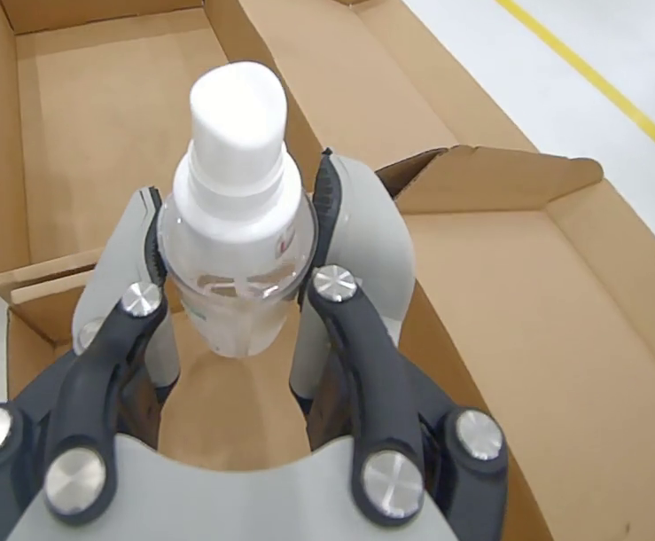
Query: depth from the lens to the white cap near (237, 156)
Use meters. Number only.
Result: 0.070
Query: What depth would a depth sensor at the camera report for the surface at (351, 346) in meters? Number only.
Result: 0.083
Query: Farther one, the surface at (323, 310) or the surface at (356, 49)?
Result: surface at (356, 49)
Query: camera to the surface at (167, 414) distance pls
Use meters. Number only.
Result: 0.257
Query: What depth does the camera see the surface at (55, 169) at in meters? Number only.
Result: 0.302
